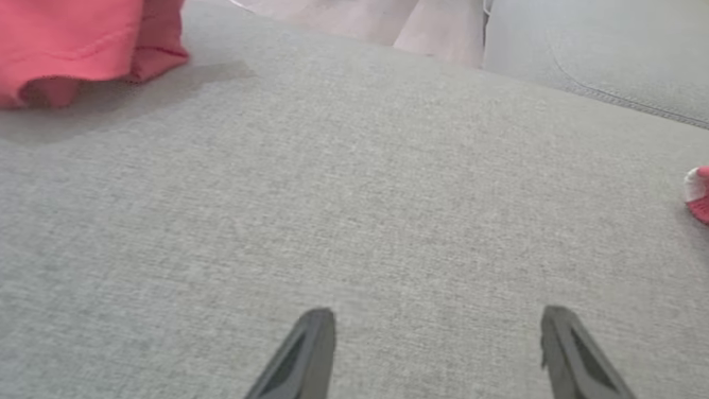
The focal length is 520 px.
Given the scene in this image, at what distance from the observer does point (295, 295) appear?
175 mm

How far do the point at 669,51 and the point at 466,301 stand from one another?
0.638 meters

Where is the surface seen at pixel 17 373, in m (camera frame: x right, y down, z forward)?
(-0.090, 0.047, 0.146)

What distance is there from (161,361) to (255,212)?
0.232 feet

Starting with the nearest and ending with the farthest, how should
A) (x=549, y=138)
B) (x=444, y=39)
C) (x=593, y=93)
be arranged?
1. (x=549, y=138)
2. (x=593, y=93)
3. (x=444, y=39)

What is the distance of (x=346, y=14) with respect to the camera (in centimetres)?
180.5

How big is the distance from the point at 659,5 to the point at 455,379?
975 millimetres

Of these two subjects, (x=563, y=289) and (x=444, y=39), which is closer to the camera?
(x=563, y=289)

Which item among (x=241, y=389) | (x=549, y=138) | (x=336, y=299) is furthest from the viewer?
(x=549, y=138)

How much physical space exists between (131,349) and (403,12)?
195.4 cm

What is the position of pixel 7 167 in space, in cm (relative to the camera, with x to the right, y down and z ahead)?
(-12.9, -1.1, 21.7)

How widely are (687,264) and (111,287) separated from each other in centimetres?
22.5

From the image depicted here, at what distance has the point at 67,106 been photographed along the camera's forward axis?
0.259 meters

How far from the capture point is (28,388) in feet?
0.468

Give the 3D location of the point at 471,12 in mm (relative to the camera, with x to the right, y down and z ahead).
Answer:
(475, -741, 2150)

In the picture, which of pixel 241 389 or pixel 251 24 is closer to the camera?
pixel 241 389

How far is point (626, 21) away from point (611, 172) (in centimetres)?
58.2

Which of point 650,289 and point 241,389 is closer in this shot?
point 241,389

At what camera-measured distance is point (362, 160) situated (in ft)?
0.811

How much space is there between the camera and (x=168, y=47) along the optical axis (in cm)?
30.6

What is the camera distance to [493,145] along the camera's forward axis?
0.912 feet

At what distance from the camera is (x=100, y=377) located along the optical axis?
0.147 m

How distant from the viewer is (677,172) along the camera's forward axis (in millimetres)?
285
